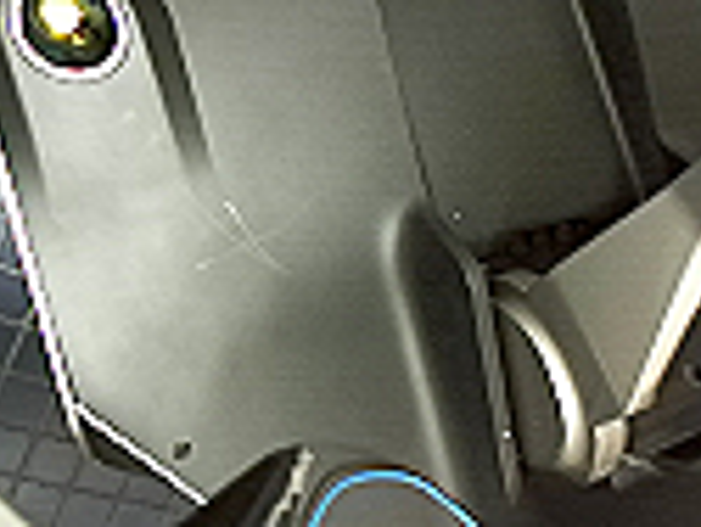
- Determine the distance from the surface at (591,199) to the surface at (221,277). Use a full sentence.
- Going straight from the surface at (591,199) to the surface at (221,277) covers 28.7 centimetres.
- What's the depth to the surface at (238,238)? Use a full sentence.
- The surface at (238,238) is at a depth of 28.9 centimetres.
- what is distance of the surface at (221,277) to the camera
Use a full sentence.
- Looking through the camera, the surface at (221,277) is about 28.5 centimetres away.
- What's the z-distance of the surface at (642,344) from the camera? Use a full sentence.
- The camera is separated from the surface at (642,344) by 21.2 centimetres.
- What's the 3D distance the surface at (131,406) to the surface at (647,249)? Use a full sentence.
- The distance of the surface at (131,406) from the surface at (647,249) is about 26.3 centimetres.
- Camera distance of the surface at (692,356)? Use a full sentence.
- From where the picture was taken, the surface at (692,356) is about 21.0 centimetres away.
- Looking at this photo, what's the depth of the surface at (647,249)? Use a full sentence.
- The estimated depth of the surface at (647,249) from the camera is 20.6 centimetres.
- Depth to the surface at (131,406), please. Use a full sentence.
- The distance between the lens and the surface at (131,406) is 27.0 centimetres.
